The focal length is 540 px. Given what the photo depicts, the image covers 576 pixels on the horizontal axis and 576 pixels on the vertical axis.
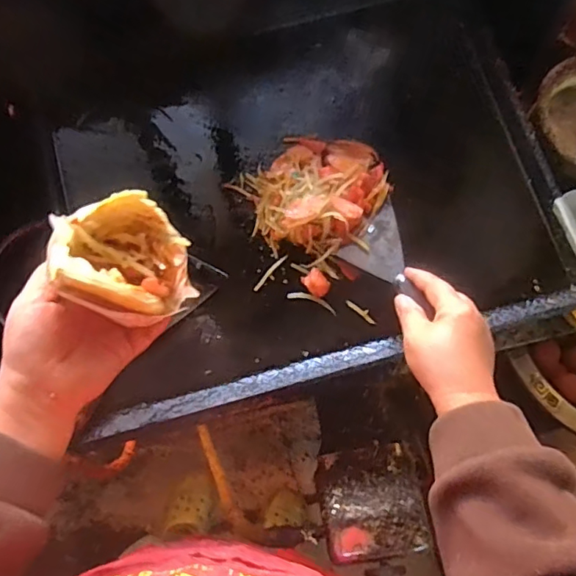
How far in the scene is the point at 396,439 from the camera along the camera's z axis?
0.586 meters

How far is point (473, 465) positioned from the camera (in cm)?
38.0

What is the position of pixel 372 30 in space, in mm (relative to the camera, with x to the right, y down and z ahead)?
(93, -287, 625)

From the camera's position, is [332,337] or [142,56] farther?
[142,56]

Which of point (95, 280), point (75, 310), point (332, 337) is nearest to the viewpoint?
point (95, 280)

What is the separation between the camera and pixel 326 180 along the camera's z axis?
0.557 meters

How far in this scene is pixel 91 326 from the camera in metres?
0.393

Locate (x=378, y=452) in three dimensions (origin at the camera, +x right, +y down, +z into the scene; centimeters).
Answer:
(9.5, 17.6, 57.2)

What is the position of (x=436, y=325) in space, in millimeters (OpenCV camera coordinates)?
(123, 33, 458)

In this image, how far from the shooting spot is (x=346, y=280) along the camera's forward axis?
0.555 meters

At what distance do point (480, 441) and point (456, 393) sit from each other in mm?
42

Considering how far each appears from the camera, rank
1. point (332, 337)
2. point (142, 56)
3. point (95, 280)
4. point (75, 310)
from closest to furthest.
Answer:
point (95, 280) → point (75, 310) → point (332, 337) → point (142, 56)

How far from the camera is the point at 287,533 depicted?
0.563 metres

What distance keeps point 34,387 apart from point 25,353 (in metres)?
0.025

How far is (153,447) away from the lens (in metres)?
1.281

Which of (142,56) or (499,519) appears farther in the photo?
(142,56)

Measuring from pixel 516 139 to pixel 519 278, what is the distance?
15.4 centimetres

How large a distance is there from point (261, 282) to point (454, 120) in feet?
0.913

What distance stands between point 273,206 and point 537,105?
338 mm

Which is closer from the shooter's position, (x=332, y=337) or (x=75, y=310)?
(x=75, y=310)

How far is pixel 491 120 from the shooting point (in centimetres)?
60.7

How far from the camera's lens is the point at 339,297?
0.552m

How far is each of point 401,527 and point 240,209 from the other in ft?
1.183
